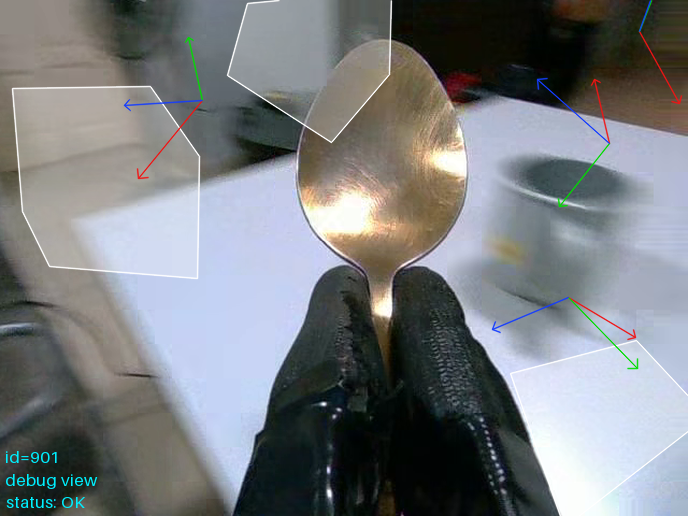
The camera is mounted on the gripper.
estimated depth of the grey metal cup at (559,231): 279 mm.
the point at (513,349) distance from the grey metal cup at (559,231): 86 mm.
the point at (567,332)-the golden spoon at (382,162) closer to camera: The golden spoon at (382,162).
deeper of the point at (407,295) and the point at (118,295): The point at (118,295).
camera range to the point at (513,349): 300 mm.
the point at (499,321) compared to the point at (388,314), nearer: The point at (388,314).
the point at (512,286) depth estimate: 333 mm.
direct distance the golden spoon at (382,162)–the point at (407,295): 44 mm.
